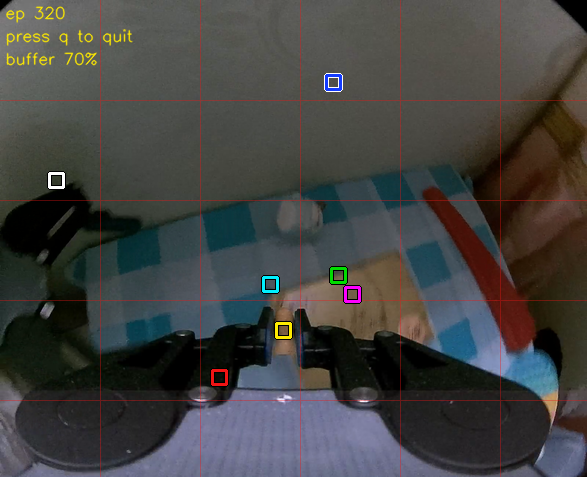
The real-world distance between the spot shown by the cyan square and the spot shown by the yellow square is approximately 15cm.
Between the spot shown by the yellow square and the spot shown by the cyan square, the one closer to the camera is the spot shown by the yellow square.
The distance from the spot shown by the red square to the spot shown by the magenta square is 17cm.
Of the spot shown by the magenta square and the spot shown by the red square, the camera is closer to the spot shown by the red square.
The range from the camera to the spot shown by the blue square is 19cm.
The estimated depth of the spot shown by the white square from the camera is 18cm.
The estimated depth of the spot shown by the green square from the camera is 23cm.
